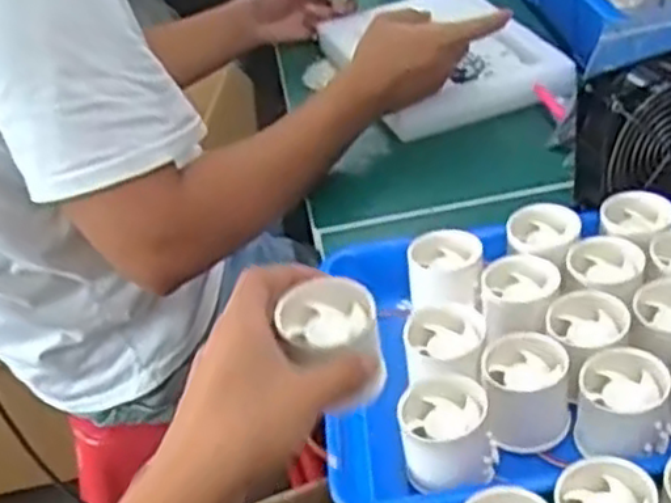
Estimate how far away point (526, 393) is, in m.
0.518
